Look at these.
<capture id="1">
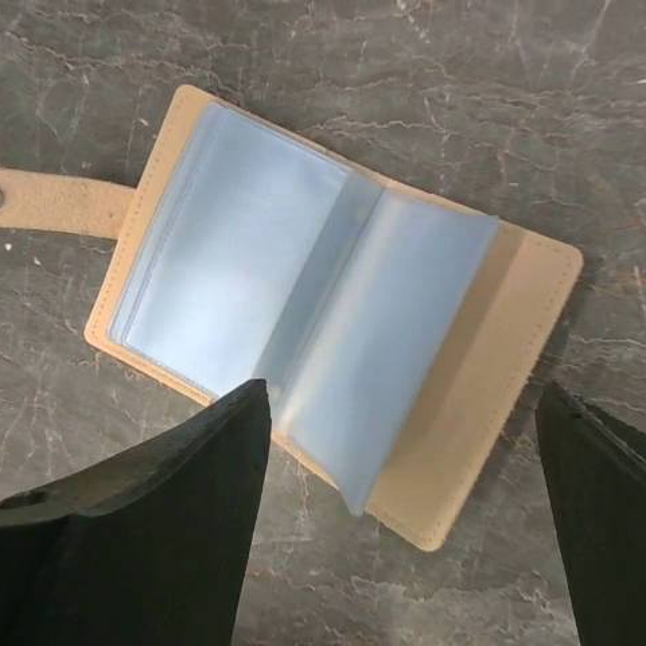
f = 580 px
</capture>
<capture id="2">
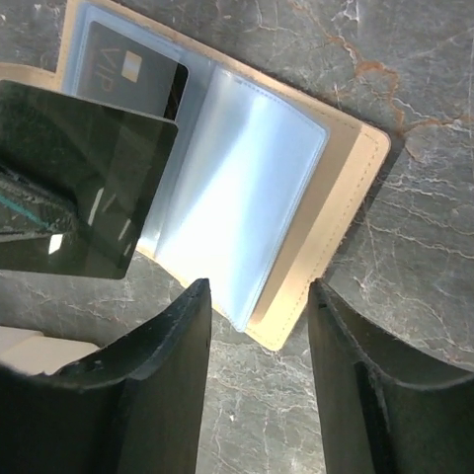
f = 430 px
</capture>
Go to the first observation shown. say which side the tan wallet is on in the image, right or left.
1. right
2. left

1

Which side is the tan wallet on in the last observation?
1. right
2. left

1

